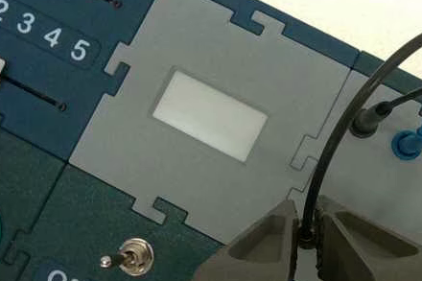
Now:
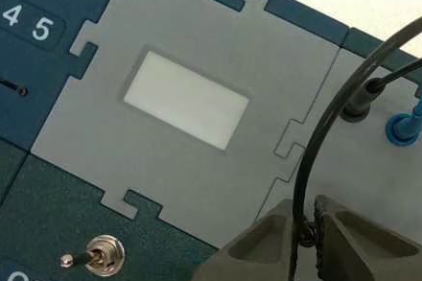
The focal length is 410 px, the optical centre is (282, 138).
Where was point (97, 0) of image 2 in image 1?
[129, 24]
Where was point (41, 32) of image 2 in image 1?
[79, 52]
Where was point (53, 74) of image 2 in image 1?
[89, 91]
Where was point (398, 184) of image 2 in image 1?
[402, 195]
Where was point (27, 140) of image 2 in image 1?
[65, 151]
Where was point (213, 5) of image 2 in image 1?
[235, 29]
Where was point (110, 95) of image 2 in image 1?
[141, 111]
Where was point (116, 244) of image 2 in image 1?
[146, 246]
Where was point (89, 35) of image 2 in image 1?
[122, 56]
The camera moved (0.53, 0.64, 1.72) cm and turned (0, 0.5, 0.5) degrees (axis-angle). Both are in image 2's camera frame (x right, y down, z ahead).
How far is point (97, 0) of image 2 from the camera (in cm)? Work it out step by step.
In image 1: (129, 24)
Lens distortion: small
Without the rotation = (129, 24) rotated by (0, -0.5, -0.5) degrees = (124, 25)
Shift in x = 124 − 97 = 27 px
Pixels from centre = 124 − 282 = -158 px
Depth = (focal length × move right − pixels from centre × move ahead) / shift = (410 × 0.53 − (-158) × 1.72) / 27 = (217.3 − (-271.76)) / 27 = 489.06 / 27 = 18.1 cm
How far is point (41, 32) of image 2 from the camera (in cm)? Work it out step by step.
In image 1: (79, 52)
Lens distortion: small
Without the rotation = (79, 52) rotated by (0, -0.5, -0.5) degrees = (74, 53)
Shift in x = 74 − 41 = 33 px
Pixels from centre = 74 − 282 = -208 px
Depth = (focal length × move right − pixels from centre × move ahead) / shift = (410 × 0.53 − (-208) × 1.72) / 33 = (217.3 − (-357.76)) / 33 = 575.06 / 33 = 17.4 cm
